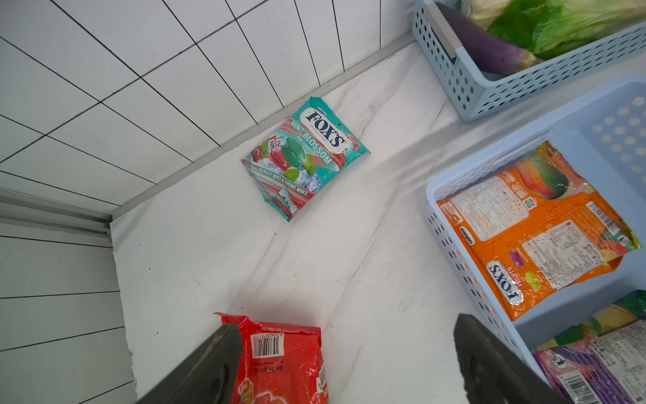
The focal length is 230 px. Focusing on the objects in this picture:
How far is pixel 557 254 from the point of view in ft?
0.77

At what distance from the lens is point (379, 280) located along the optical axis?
293mm

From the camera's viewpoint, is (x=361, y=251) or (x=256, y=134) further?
(x=256, y=134)

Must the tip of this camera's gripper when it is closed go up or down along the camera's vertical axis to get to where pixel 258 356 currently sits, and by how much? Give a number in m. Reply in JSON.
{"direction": "down", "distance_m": 0.108}

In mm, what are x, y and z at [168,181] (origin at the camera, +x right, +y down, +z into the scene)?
(-293, -35, 400)

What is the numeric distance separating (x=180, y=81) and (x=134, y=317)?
32.2 centimetres

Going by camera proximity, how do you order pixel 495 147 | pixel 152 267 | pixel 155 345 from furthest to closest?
pixel 152 267 → pixel 155 345 → pixel 495 147

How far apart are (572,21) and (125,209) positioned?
0.68 metres

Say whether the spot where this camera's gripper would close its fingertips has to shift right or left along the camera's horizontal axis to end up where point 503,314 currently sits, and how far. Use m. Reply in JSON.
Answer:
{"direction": "right", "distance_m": 0.149}

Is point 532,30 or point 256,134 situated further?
point 256,134

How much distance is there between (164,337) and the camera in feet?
1.04

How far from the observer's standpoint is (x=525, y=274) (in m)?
0.23

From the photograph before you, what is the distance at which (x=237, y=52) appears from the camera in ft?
0.96

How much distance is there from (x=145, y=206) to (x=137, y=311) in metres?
0.15

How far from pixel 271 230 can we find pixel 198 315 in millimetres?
150

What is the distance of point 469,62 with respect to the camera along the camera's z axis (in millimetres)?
263

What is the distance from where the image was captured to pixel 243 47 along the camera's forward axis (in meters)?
0.29

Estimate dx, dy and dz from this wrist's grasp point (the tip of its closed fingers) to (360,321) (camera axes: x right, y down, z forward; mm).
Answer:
(33, 88, 189)

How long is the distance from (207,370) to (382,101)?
1.216ft

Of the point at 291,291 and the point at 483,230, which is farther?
the point at 291,291

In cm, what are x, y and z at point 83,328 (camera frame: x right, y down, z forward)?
(-35.7, 16.7, 32.2)

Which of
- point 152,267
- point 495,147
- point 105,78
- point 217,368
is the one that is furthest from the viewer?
point 152,267

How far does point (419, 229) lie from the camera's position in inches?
11.91

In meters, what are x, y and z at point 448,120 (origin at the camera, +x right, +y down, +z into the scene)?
(0.169, -0.114, 0.336)

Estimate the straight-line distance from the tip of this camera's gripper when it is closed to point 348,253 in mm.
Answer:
214

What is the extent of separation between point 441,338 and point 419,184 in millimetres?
257

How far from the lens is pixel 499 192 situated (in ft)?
0.85
